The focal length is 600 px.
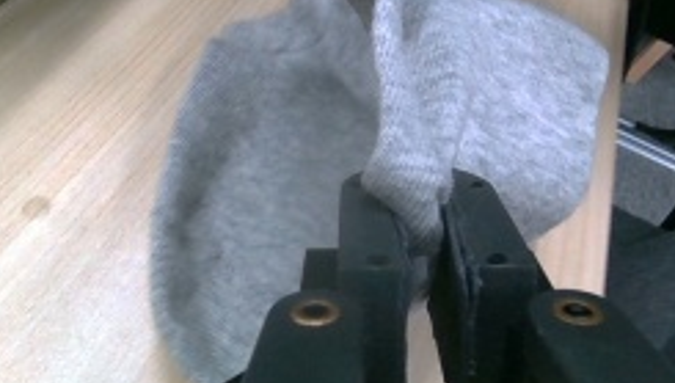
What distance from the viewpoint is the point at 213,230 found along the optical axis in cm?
15.1

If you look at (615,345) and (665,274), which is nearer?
(615,345)

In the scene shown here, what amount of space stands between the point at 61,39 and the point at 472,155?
0.13m

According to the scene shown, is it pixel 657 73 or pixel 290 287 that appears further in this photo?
pixel 657 73

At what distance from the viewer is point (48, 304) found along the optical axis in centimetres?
13.5

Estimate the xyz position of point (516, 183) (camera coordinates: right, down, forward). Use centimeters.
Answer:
(3.6, -0.2, 11.9)

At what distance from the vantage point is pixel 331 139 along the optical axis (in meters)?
0.17

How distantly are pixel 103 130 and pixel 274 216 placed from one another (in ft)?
0.18

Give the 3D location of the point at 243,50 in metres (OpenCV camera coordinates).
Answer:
(-0.028, -0.042, 0.177)

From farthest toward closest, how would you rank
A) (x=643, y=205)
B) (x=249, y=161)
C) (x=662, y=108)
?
(x=662, y=108)
(x=643, y=205)
(x=249, y=161)

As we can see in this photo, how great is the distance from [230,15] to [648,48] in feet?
4.68

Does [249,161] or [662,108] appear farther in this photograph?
[662,108]

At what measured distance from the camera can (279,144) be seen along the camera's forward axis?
0.547ft

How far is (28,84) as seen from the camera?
0.543 feet

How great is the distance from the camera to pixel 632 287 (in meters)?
0.24

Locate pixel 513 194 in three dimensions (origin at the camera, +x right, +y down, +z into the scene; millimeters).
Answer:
(35, 1, 119)

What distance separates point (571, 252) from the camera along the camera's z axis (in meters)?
0.19

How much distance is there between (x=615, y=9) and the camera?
0.913 ft

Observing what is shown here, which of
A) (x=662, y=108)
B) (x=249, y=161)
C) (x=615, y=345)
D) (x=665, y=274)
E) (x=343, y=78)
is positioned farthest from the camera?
(x=662, y=108)

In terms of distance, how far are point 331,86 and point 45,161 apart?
0.268 ft

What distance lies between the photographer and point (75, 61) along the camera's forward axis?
17.4 cm

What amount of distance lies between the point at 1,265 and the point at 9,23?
0.08m

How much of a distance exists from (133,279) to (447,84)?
0.282 feet
